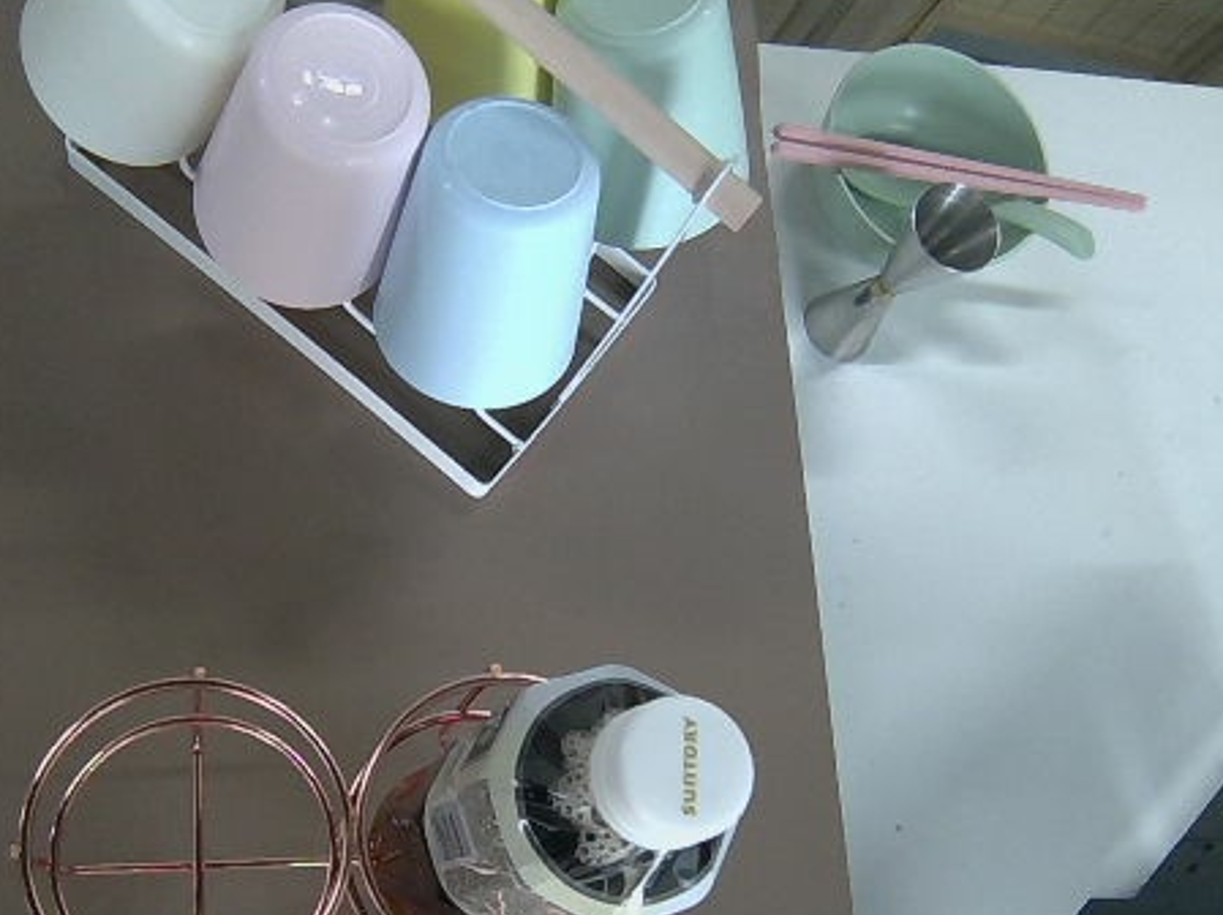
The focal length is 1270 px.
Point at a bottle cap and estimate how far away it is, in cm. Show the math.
Location: (668, 766)
Edges: (595, 801), (748, 744)
Size in the image = √((748 − 595)² + (801 − 744)²) = 163 px
Physical size ≈ 3.7 cm
Distance from the camera = focal length × physical size ÷ size in the image = 1270 × 3.7 ÷ 163 = 28.8 cm
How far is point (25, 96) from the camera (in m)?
0.535
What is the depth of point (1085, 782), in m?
0.691
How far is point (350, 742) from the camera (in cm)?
50.9
